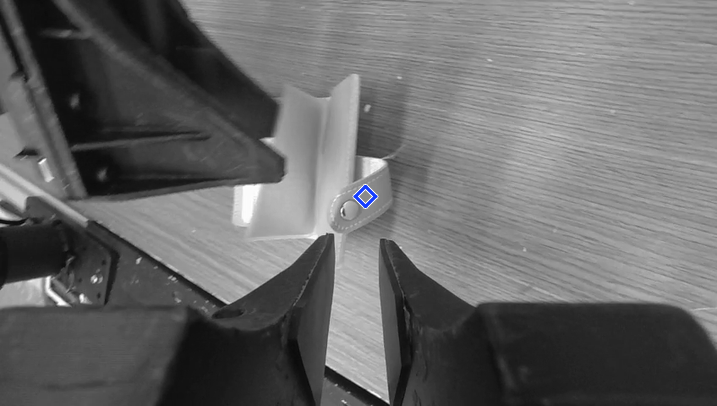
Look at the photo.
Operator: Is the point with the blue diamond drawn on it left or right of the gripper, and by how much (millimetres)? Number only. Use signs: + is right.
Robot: 6
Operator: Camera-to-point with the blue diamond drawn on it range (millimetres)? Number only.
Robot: 198
